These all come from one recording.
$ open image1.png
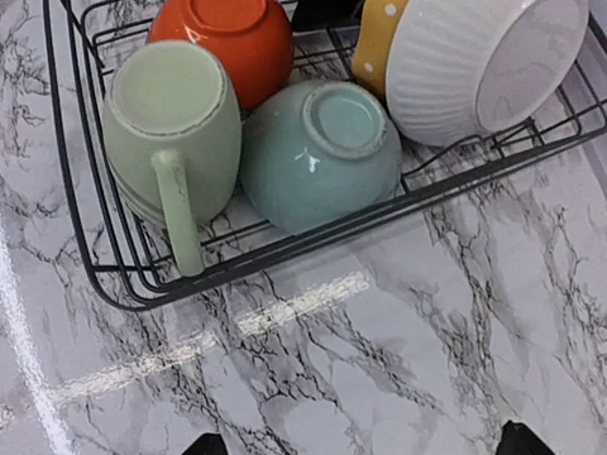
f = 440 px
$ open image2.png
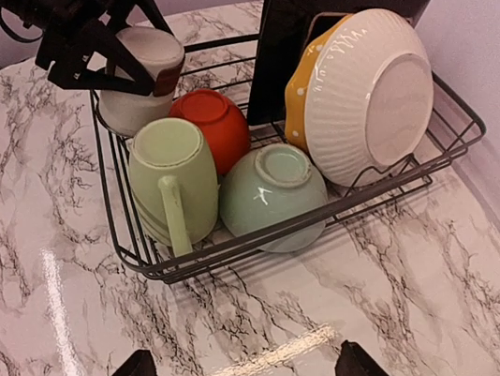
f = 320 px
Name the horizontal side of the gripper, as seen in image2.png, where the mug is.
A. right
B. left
B.
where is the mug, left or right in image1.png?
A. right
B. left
B.
